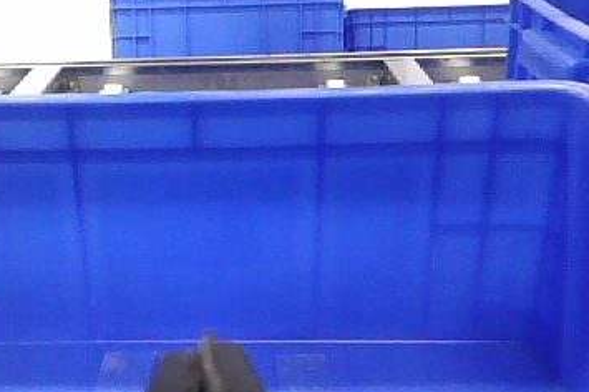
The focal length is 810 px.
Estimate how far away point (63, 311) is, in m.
0.50
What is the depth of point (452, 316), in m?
0.49
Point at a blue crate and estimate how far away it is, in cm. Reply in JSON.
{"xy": [292, 17], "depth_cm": 149.9}
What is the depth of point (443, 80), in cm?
111.4
